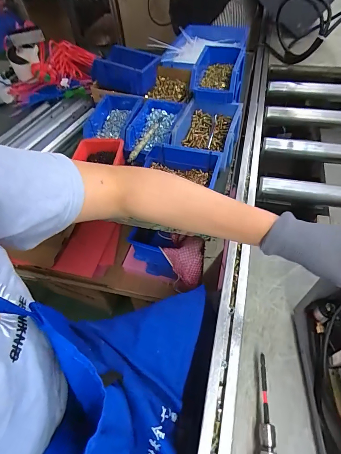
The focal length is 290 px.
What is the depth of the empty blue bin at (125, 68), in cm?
75.7
